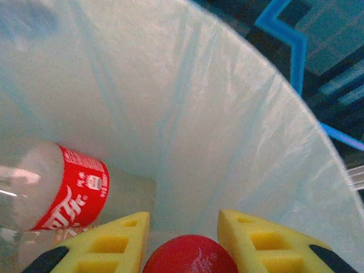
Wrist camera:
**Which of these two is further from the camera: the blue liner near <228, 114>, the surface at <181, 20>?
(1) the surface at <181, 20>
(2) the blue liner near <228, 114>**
(2) the blue liner near <228, 114>

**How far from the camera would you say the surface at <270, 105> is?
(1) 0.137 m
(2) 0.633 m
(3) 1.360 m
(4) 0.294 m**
(1) 0.137 m

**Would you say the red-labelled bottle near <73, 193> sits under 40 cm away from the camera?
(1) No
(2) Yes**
(2) Yes

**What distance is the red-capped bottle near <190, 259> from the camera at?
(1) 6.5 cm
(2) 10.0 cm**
(1) 6.5 cm

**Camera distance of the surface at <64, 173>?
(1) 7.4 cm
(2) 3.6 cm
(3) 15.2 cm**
(3) 15.2 cm

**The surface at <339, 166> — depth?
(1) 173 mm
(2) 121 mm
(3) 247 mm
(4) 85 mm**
(2) 121 mm

